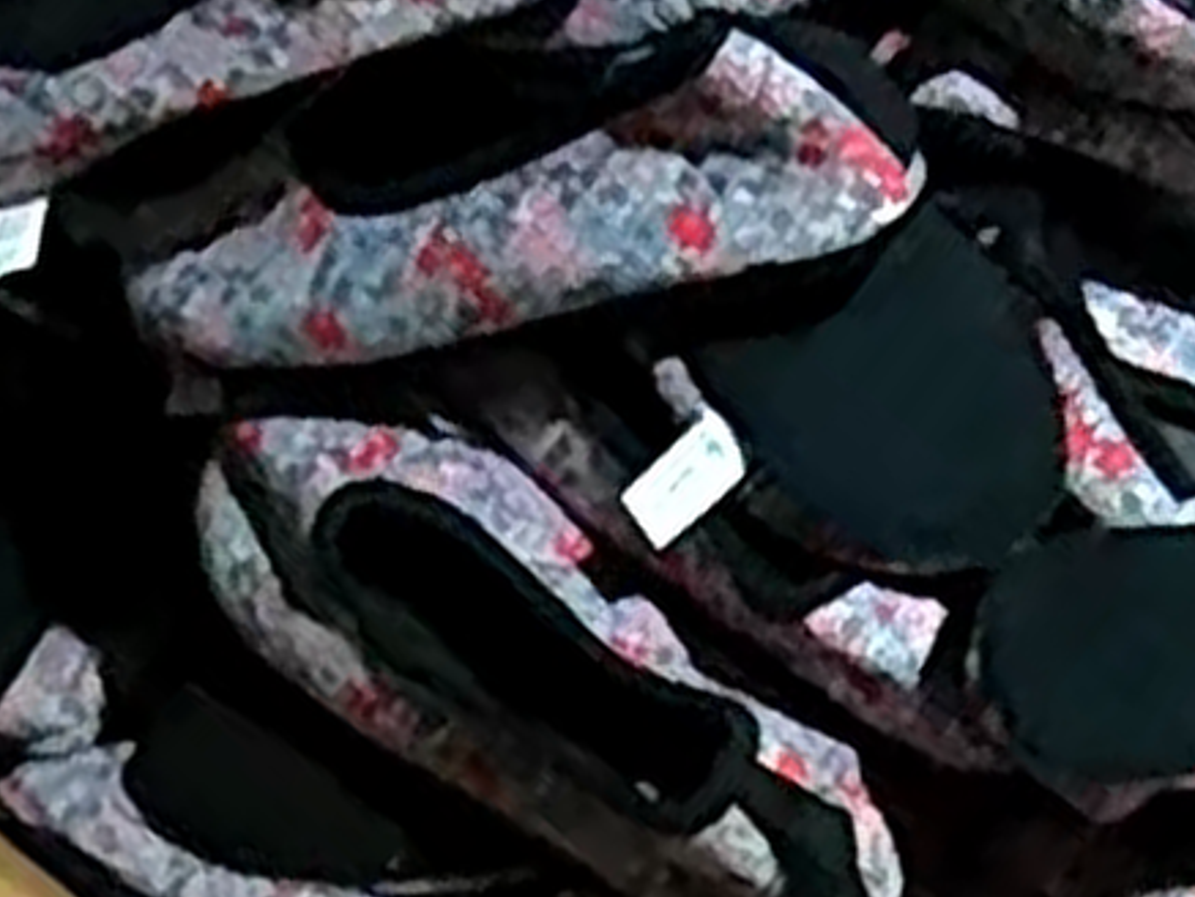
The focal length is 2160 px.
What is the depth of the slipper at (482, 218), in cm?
61.1
